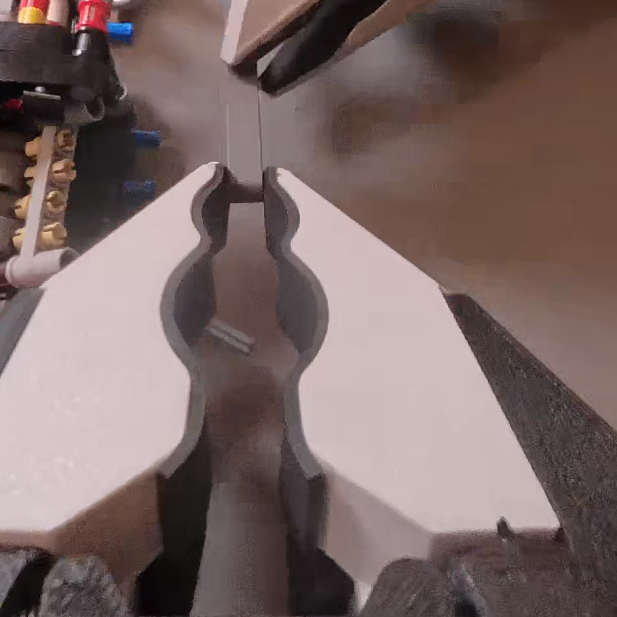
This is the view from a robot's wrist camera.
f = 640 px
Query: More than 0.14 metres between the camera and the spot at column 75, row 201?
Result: yes
